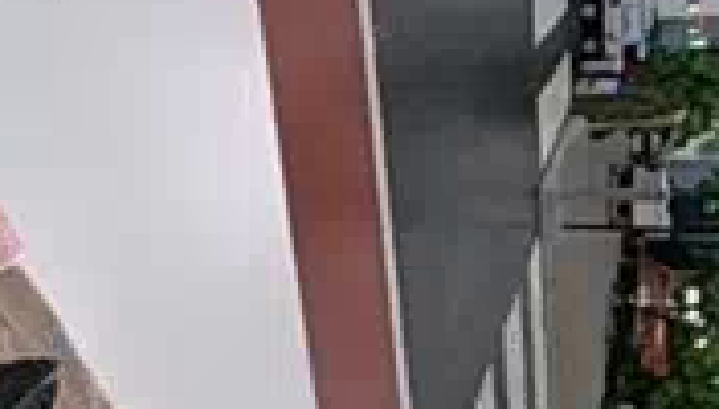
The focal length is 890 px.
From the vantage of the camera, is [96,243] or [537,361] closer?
[96,243]

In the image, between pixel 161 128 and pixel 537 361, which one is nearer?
pixel 161 128

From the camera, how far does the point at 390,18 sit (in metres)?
3.29

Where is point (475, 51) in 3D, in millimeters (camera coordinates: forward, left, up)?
(4627, -618, 813)

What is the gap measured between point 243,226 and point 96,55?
0.14 m

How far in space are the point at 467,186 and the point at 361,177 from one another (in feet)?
5.10

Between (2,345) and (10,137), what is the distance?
70 millimetres

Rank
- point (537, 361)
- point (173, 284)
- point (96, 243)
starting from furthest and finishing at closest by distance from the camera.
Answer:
point (537, 361)
point (173, 284)
point (96, 243)

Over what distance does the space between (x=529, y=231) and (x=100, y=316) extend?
5.98m

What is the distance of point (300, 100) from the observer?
253.8cm

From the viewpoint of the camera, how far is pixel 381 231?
10.685 feet

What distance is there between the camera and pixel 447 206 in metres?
4.15

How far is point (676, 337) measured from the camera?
10.04 meters

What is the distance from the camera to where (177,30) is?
1.309 ft

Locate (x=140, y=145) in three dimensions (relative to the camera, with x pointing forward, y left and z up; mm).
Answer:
(376, 91, 25)

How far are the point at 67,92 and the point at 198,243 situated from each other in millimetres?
112

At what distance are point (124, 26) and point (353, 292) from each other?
2659 millimetres

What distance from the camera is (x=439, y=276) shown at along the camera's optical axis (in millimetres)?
4013

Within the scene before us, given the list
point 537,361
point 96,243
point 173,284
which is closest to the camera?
point 96,243

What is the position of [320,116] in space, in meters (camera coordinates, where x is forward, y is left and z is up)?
(2.674, 0.114, 0.268)

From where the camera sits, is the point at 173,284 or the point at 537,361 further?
the point at 537,361

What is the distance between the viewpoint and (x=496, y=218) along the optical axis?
5.12 metres

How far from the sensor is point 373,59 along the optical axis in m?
3.12
